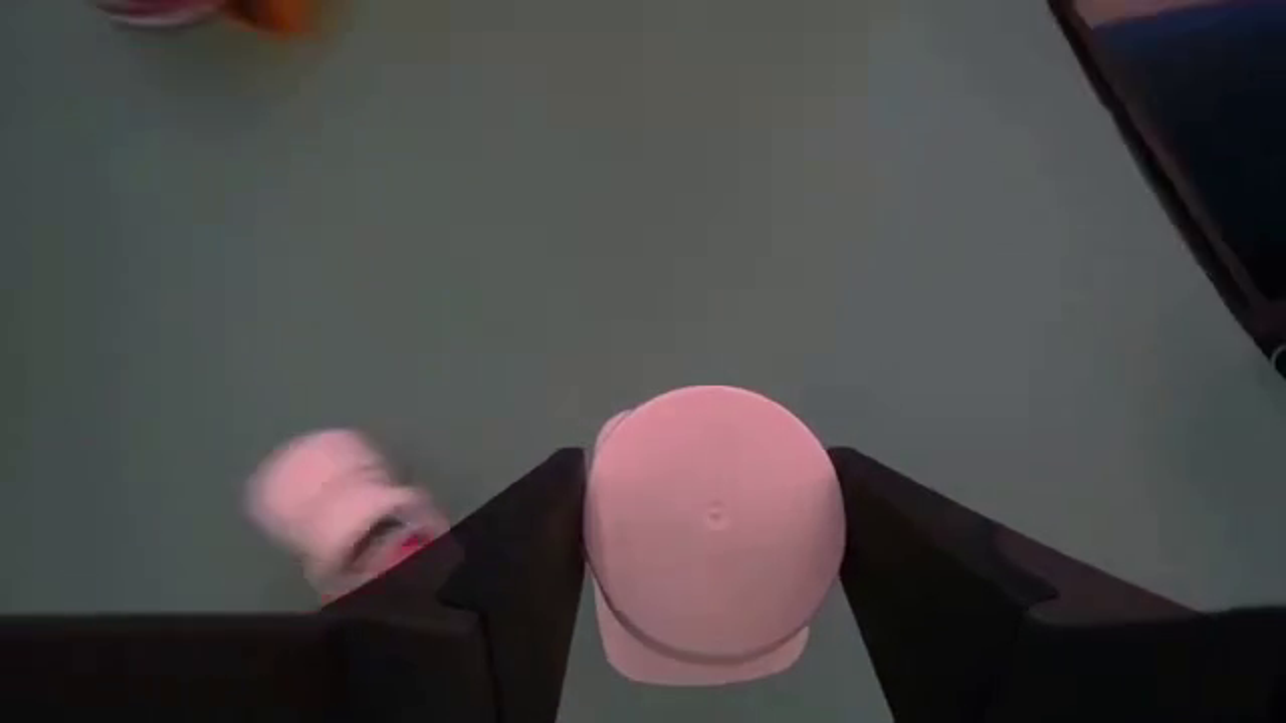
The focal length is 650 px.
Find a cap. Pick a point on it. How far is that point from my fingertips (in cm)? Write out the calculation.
Where the fingertips would meet: at (708, 481), depth ~ 11.0 cm
Cap: at (712, 495), depth ~ 9.5 cm
Ahead = object depth - fingertip depth = 9.5 - 11.0 = -1.5 cm
Right of the fingertips ~ -0.1 cm
Down from the fingertips ~ -0.1 cm
Distance = sqrt(ahead**2 + right**2 + down**2) = sqrt((-1.5)**2 + (-0.1)**2 + (-0.1)**2) = 1.5 cm
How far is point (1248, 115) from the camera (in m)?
0.266
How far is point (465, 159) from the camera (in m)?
0.265
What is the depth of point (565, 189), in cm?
25.9
